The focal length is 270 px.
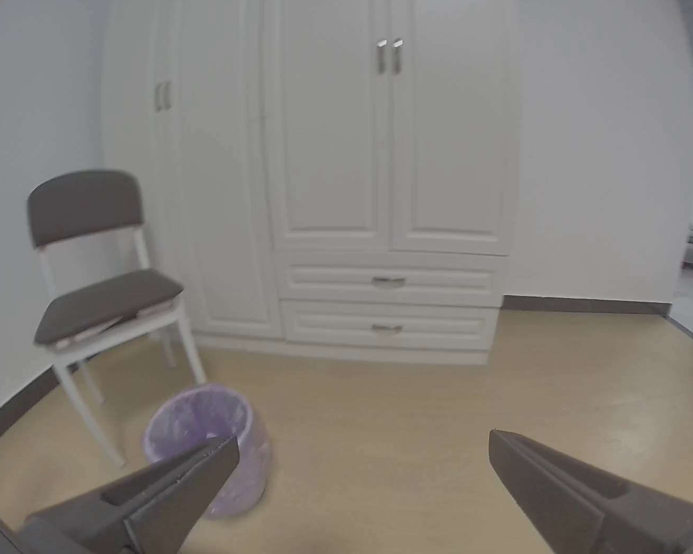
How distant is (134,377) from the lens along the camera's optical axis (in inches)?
36.19

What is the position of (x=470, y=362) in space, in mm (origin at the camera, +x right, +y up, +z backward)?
(482, -324, -962)

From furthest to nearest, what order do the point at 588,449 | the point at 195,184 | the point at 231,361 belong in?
the point at 231,361, the point at 195,184, the point at 588,449

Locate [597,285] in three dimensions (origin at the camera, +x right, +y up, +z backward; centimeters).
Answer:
(149.9, -1.5, -126.1)

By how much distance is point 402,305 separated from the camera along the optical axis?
923 millimetres

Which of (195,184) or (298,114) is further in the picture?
(195,184)

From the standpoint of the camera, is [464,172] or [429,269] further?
[429,269]

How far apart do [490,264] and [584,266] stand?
98.6 cm

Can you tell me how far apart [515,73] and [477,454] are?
110.1cm

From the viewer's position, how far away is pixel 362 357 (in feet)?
3.397

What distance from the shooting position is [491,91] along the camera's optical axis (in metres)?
0.663

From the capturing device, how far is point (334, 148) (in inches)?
31.42

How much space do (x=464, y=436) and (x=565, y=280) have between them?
3.962 feet

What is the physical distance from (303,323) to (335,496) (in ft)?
2.015

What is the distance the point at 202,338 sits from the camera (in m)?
1.144

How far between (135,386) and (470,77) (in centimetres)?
157.8

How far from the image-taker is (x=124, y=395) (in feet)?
2.666

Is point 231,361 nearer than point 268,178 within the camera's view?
No

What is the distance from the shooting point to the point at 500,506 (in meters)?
0.443

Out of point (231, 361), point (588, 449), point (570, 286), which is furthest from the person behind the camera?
point (570, 286)

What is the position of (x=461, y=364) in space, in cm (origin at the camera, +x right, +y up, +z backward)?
(44.9, -33.4, -97.1)

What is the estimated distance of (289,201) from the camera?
0.873 m

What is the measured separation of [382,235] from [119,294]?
0.780 metres
